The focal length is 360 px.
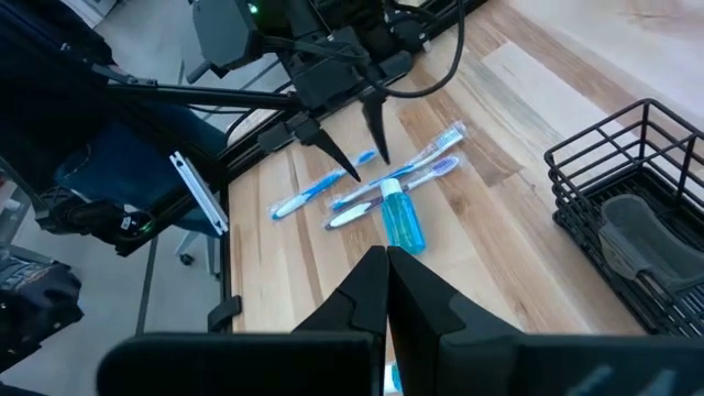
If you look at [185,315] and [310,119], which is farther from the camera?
[185,315]

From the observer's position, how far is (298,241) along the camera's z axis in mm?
483

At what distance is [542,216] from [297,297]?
0.935ft

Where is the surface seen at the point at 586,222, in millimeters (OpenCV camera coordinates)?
(165, 16, 249)

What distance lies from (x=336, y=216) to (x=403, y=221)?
0.109 metres

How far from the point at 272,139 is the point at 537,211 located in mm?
270

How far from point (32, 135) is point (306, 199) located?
18.00 inches

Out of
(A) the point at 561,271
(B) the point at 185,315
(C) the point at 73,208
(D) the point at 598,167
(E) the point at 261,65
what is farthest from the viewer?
(E) the point at 261,65

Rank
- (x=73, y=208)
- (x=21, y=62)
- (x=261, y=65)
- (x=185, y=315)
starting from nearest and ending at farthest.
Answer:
(x=21, y=62), (x=73, y=208), (x=185, y=315), (x=261, y=65)

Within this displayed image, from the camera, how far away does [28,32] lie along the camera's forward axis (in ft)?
1.386

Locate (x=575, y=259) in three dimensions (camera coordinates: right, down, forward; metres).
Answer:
(0.188, 0.050, 0.299)

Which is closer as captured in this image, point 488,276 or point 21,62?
point 488,276

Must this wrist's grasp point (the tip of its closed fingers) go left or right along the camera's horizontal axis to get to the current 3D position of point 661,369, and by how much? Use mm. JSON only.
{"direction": "right", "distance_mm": 20}

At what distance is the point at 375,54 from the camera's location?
1.747 feet

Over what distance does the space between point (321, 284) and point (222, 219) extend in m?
0.248

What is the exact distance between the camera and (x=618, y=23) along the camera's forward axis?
0.391m

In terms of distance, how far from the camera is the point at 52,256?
284.5 centimetres

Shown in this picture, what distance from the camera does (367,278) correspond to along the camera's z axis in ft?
0.264

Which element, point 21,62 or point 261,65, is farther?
point 261,65

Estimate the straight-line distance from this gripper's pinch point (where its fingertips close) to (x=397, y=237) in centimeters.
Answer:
27.6

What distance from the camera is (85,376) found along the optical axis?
197.1 centimetres

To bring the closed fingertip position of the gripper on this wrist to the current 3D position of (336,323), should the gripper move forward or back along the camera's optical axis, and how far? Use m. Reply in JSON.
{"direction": "back", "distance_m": 0.048}

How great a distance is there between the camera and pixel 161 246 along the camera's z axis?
2259mm

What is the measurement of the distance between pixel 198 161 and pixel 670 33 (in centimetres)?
64.1

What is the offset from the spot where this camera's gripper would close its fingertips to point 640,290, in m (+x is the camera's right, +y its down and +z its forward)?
(0.191, 0.045, 0.138)

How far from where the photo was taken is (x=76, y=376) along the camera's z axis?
2.015 meters

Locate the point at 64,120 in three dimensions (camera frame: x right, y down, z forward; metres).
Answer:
(-0.456, -0.125, 0.561)
